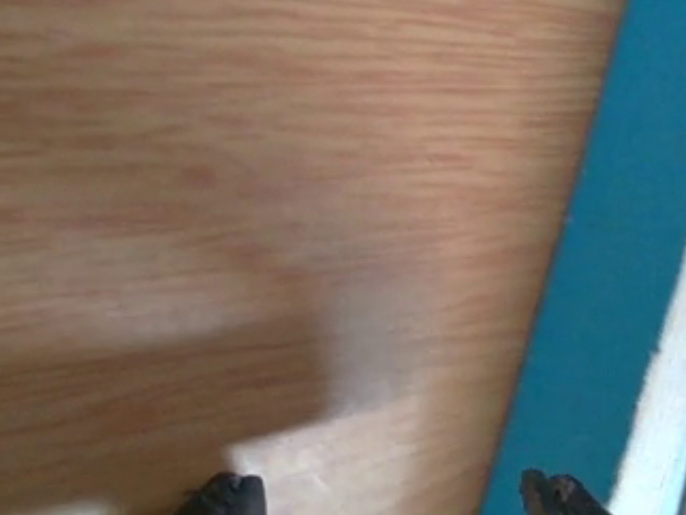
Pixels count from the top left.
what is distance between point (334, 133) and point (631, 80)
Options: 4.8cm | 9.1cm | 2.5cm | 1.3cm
4.8cm
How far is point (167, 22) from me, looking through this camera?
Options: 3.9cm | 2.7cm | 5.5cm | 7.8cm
7.8cm
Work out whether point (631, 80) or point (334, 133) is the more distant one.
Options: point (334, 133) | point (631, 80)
point (631, 80)
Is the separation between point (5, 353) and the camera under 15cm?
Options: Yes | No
Yes
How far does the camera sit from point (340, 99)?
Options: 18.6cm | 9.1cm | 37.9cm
9.1cm
